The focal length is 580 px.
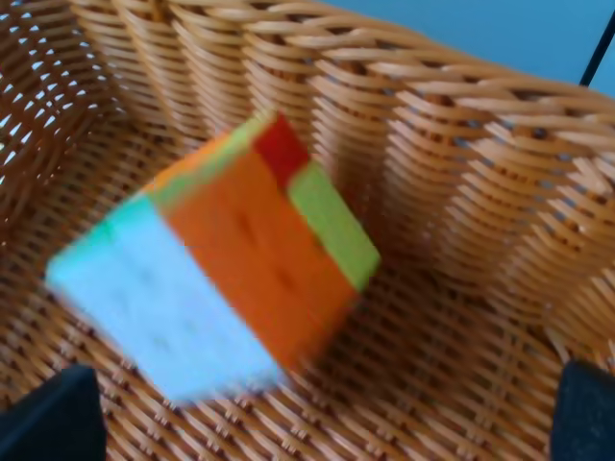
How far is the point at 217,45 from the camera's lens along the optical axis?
0.176 meters

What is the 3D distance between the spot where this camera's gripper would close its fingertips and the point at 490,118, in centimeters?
7.8

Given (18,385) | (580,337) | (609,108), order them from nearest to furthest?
1. (609,108)
2. (580,337)
3. (18,385)

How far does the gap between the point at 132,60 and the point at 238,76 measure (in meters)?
0.053

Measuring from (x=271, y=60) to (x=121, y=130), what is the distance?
0.107 meters

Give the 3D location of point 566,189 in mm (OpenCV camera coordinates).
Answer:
(68, -12, 153)

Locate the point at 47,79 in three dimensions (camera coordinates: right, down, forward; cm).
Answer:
(-10.1, -6.1, 23.0)

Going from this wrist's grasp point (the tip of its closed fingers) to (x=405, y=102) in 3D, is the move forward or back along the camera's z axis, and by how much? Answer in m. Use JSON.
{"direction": "forward", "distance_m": 0.038}

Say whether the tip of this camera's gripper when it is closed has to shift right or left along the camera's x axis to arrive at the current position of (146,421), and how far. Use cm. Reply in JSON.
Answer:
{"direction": "left", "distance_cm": 6.2}

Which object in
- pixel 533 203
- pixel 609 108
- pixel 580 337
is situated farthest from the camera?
pixel 580 337

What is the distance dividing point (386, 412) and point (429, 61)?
0.119 m

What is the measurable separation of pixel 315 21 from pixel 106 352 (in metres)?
0.144

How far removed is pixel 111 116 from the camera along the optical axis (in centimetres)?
24.8

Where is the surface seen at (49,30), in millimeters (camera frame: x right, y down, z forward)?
(-94, -75, 214)

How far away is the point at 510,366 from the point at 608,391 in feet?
0.340

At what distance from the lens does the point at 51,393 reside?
10.2 centimetres

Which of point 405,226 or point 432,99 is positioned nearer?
point 432,99

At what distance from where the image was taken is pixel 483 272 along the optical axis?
0.198m

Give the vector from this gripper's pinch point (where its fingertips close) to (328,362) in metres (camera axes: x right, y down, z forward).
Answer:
(0.004, 0.016, 0.090)

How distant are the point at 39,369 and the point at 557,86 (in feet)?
0.658

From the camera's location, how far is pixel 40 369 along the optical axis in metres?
0.222

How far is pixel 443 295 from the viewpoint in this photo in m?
0.210

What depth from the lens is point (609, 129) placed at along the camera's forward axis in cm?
13.5

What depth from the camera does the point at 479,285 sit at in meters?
0.204

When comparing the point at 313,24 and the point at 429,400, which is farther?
the point at 429,400

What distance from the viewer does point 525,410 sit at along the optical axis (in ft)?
0.640

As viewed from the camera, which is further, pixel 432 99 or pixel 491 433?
pixel 491 433
